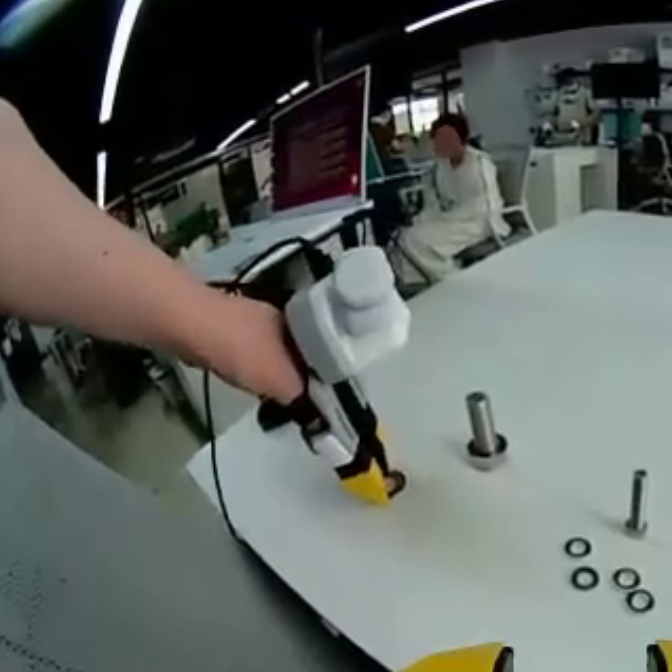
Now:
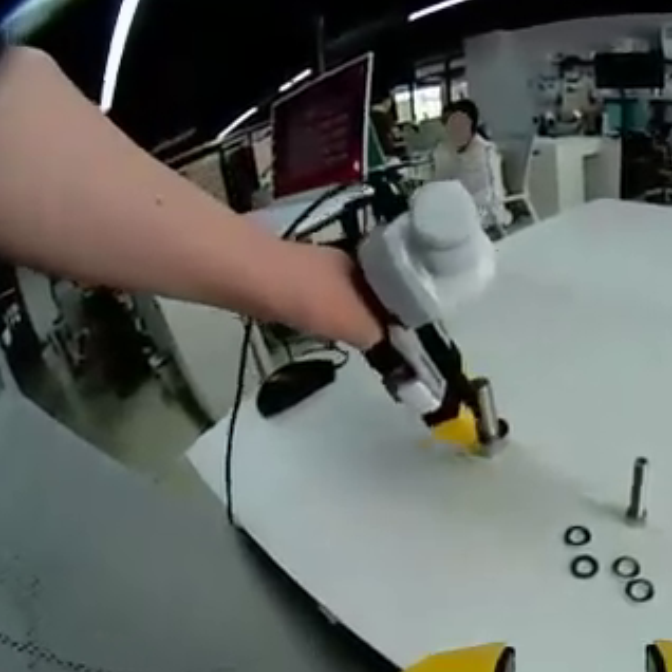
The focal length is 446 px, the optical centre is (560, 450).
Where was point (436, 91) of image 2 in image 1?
[433, 103]
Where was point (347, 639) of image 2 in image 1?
[349, 650]
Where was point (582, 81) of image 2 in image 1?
[579, 92]
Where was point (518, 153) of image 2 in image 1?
[516, 164]
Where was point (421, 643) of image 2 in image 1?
[422, 654]
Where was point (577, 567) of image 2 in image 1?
[578, 579]
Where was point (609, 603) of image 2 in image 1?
[609, 614]
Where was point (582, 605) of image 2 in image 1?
[582, 616]
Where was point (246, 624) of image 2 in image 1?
[248, 635]
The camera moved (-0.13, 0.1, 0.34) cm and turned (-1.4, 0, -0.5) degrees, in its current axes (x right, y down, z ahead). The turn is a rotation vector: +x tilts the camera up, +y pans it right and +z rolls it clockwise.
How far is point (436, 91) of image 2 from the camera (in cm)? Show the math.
Match in image 1: (433, 103)
Lens distortion: too large to triangulate
Estimated depth ≈ 410.5 cm
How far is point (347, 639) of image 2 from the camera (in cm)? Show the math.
Match in image 1: (349, 650)
Lens distortion: too large to triangulate
Estimated depth ≈ 26.5 cm
